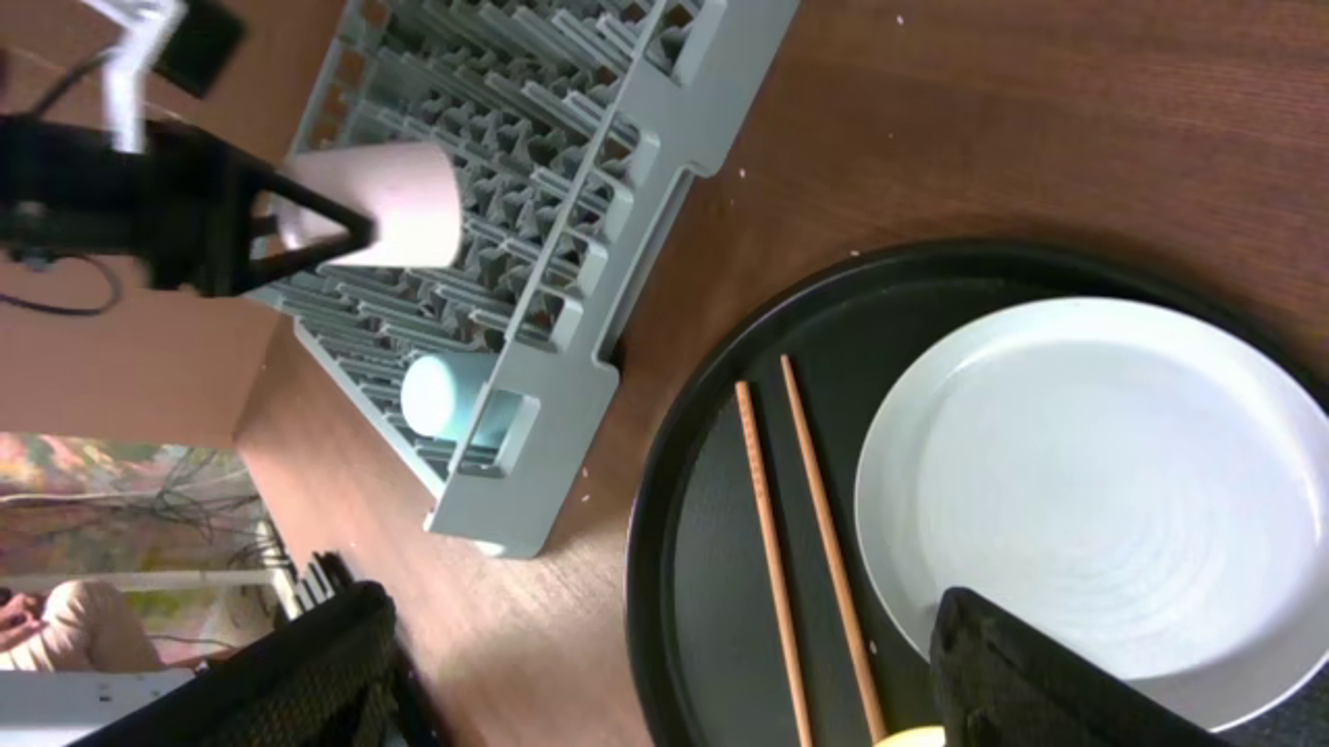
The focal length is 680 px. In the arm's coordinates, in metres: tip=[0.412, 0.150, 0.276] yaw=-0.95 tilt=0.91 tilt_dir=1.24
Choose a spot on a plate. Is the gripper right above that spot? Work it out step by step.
Plate: pixel (1095, 457)
Where the gripper would land: (1023, 578)
Offset right in the picture ≈ 0.037 m
Offset up in the picture ≈ 0.053 m
Picture right, in the arm's axes = (cos(yaw), sin(yaw)) = (cos(-0.95), sin(-0.95)) = (0.582, -0.813)
Picture up, in the arm's axes = (-sin(yaw), cos(yaw)) = (0.813, 0.582)
Move = offset right * picture right + offset up * picture up = 0.037 * (0.582, -0.813) + 0.053 * (0.813, 0.582) = (0.065, 0.001) m
Target = tip + move = (0.412, 0.150) + (0.065, 0.001) = (0.477, 0.151) m
Distance to move = sqrt(0.065^2 + 0.001^2) = 0.065 m
Lined up (within 0.02 m)? 0.065 >= 0.02, so no
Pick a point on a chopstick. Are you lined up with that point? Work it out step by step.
Chopstick: pixel (740, 386)
Where the gripper would land: (1023, 578)
Offset right in the picture ≈ -0.146 m
Offset up in the picture ≈ 0.113 m
Picture right, in the arm's axes = (cos(yaw), sin(yaw)) = (cos(-0.95), sin(-0.95)) = (0.582, -0.813)
Picture up, in the arm's axes = (-sin(yaw), cos(yaw)) = (0.813, 0.582)
Move = offset right * picture right + offset up * picture up = -0.146 * (0.582, -0.813) + 0.113 * (0.813, 0.582) = (0.007, 0.184) m
Target = tip + move = (0.412, 0.150) + (0.007, 0.184) = (0.419, 0.334) m
Distance to move = sqrt(0.007^2 + 0.184^2) = 0.184 m
Lined up (within 0.02 m)? 0.184 >= 0.02, so no
